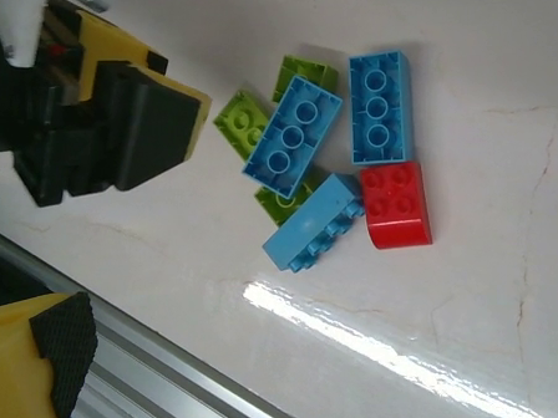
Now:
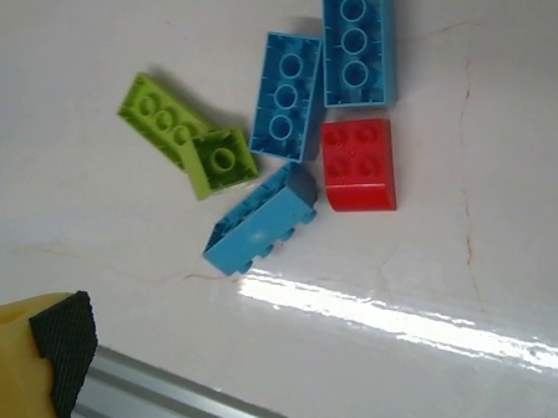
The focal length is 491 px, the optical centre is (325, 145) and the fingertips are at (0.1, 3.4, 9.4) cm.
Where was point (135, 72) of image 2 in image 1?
[234, 87]
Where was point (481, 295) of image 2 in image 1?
[524, 356]
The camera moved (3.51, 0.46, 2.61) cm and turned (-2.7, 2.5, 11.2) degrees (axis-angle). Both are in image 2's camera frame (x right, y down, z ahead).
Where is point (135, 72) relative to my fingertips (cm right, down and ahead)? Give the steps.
Same point in image 1: (234, 87)
Lens distortion: small
Corrected for the turn = (234, 87) rotated by (2.7, -2.5, -11.2) degrees = (199, 84)
Shift in x = 199 - 135 = 64 px
Pixels from centre = 199 - 325 = -126 px
Depth = (focal length × move right - pixels from centre × move ahead) / shift = (491 × 3.51 - (-126) × 2.61) / 64 = (1723.41 - (-328.86)) / 64 = 2052.27 / 64 = 32.1 cm
Right of the camera = (x - centre x) × depth / focal length = (135 - 325) × 32.1 / 491 = -12.4 cm
Down from the camera = (y - centre y) × depth / focal length = (72 - 145) × 32.1 / 491 = -4.8 cm
Offset = (right, down, depth) - fingertips = (-12.4, -4.8, 32.1) - (0.1, 3.4, 9.4) = (-12.5, -8.2, 22.7) cm
Would closing now pinch that exact spot? no
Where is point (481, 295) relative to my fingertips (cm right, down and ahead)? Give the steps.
Same point in image 1: (524, 356)
Lens distortion: small
Corrected for the turn = (524, 356) rotated by (2.7, -2.5, -11.2) degrees = (530, 287)
Shift in x = 530 - 481 = 49 px
Pixels from centre = 530 - 325 = 205 px
Depth = (focal length × move right - pixels from centre × move ahead) / shift = (491 × 3.51 - 205 × 2.61) / 49 = (1723.41 - 535.05) / 49 = 1188.36 / 49 = 24.3 cm
Right of the camera = (x - centre x) × depth / focal length = (481 - 325) × 24.3 / 491 = 7.7 cm
Down from the camera = (y - centre y) × depth / focal length = (295 - 145) × 24.3 / 491 = 7.4 cm
Offset = (right, down, depth) - fingertips = (7.7, 7.4, 24.3) - (0.1, 3.4, 9.4) = (7.6, 4.0, 14.9) cm
Would closing now pinch that exact spot? no
